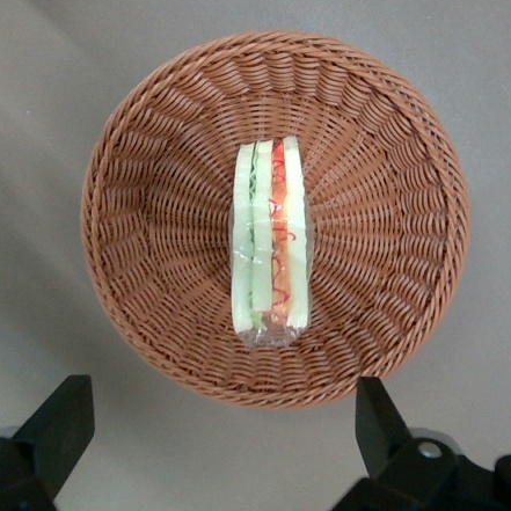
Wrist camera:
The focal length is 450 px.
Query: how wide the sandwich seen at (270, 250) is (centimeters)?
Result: Looks like 5.2 cm.
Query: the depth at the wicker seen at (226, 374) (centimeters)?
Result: I'd say 38.4 cm.
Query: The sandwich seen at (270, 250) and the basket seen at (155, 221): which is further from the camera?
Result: The basket.
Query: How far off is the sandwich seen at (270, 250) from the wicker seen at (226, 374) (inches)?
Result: That's roughly 5.7 in.
